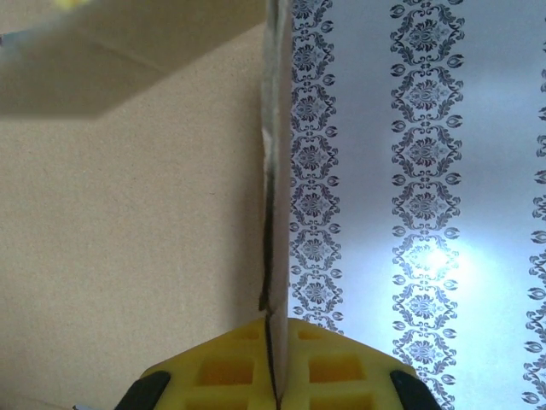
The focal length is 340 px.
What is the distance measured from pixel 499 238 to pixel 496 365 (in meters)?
0.14

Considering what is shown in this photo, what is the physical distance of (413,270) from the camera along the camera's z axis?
391mm

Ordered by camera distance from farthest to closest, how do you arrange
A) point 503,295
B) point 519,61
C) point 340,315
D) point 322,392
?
point 340,315 > point 503,295 > point 519,61 > point 322,392

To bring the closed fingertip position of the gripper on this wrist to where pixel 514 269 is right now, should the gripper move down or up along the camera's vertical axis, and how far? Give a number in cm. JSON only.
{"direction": "down", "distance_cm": 2.8}

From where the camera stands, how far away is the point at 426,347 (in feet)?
1.31

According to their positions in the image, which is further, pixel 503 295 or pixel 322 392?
pixel 503 295

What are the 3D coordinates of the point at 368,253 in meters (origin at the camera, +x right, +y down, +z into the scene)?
(0.116, 0.055, 0.410)

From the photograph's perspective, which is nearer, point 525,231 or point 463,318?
point 525,231

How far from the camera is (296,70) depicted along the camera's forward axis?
40.9 cm

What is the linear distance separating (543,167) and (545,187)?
1.9cm

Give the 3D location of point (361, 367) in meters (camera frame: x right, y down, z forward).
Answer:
(0.018, 0.032, 0.067)

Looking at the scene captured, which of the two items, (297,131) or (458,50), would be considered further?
(297,131)

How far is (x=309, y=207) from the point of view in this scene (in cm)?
43.3

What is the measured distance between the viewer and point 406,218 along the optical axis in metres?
0.38

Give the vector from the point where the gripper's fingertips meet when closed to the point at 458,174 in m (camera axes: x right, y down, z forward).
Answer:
(0.195, -0.071, 0.259)

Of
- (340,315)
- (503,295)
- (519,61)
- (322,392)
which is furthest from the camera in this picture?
(340,315)

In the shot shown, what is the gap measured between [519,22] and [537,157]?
0.13 m

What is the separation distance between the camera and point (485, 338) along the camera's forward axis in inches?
14.48

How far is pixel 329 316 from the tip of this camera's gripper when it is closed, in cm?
37.8

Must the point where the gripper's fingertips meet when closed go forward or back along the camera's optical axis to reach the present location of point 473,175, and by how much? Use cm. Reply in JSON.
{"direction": "forward", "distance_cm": 25.2}

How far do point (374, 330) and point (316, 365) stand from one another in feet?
1.27

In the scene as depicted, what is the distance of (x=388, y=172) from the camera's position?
383 millimetres

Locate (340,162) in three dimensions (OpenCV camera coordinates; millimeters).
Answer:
(82, -55, 405)

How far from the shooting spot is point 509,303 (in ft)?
1.15

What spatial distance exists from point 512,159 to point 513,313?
16.2 cm

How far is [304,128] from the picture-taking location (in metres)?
0.42

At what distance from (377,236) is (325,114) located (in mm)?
159
